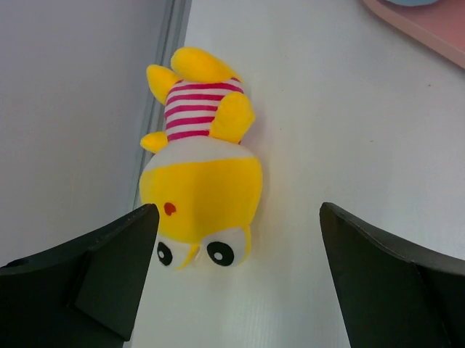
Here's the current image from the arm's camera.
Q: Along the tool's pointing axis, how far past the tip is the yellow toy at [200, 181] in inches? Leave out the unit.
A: 2.1
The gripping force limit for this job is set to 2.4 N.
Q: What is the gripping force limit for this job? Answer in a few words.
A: 2.4 N
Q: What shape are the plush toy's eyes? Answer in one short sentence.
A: The plush toy's eyes are round.
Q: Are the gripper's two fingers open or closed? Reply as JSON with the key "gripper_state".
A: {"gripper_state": "open"}
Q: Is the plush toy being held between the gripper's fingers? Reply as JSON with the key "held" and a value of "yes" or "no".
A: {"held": "no"}
